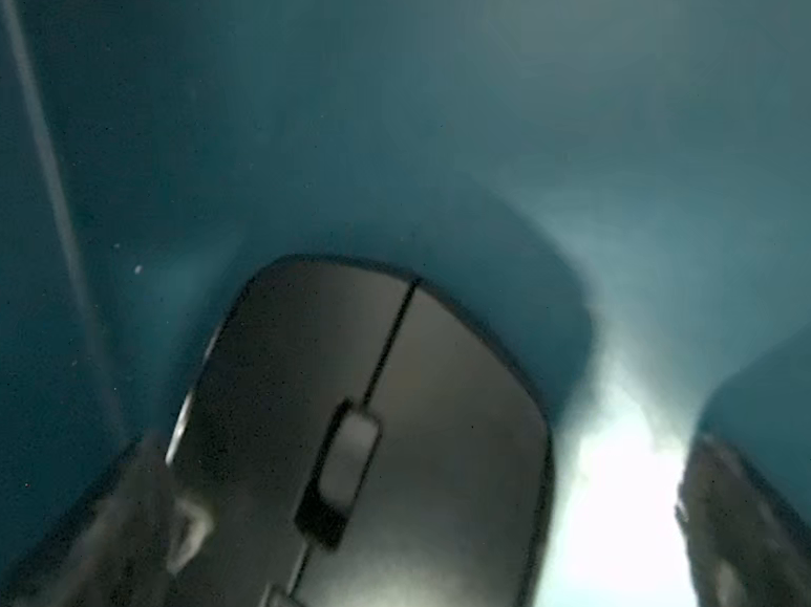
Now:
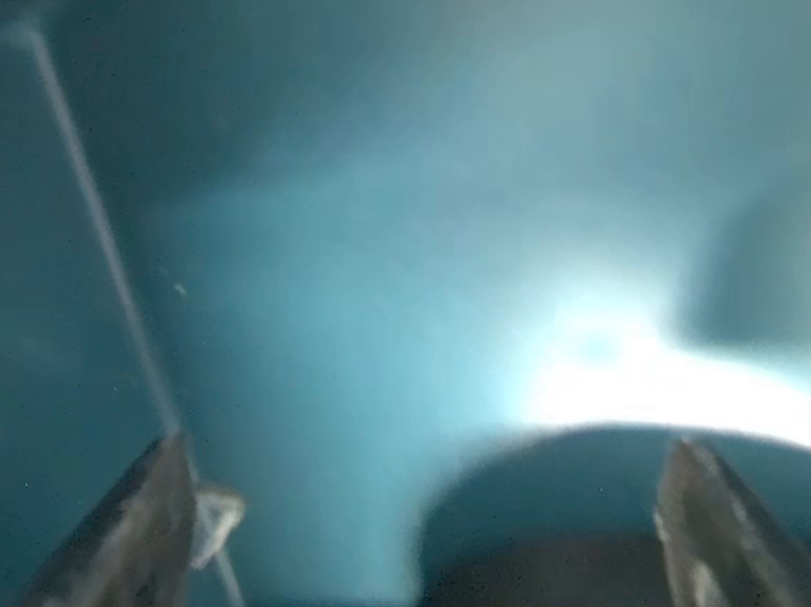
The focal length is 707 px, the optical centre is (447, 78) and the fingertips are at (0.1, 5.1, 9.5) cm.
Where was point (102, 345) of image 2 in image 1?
[44, 323]
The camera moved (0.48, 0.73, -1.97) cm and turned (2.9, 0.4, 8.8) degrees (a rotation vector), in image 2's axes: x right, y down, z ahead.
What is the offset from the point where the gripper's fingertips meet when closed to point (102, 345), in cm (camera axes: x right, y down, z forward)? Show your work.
In image 1: (44, 323)
Lens distortion: small
Without the rotation = (44, 323) rotated by (-2.9, -0.4, -8.8) degrees = (75, 426)
Disparity in y = 426 - 345 = 81 px
Pixels from centre = 426 - 78 = 348 px
Depth = (focal length * move down - pixels from centre * move ahead) / disparity = (707 * 0.73 - 348 * (-1.97)) / 81 = (516.11 - (-685.56)) / 81 = 1201.67 / 81 = 14.8 cm
Right of the camera ~ -7.2 cm
Down from the camera ~ 5.2 cm
Offset = (right, down, depth) - fingertips = (-7.2, 5.2, 14.8) - (0.1, 5.1, 9.5) = (-7.3, 0.1, 5.3) cm
Between the fingers? no
